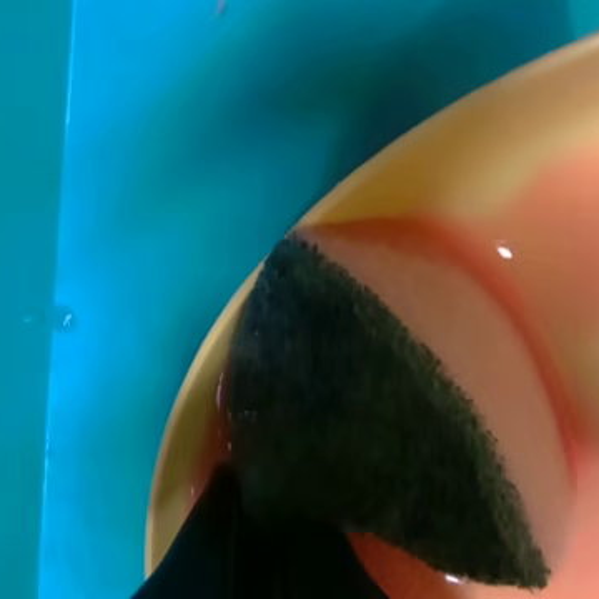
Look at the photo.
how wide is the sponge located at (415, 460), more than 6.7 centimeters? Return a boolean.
false
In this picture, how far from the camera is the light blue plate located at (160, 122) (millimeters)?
98 millimeters
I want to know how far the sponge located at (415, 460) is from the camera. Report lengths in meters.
0.067 meters
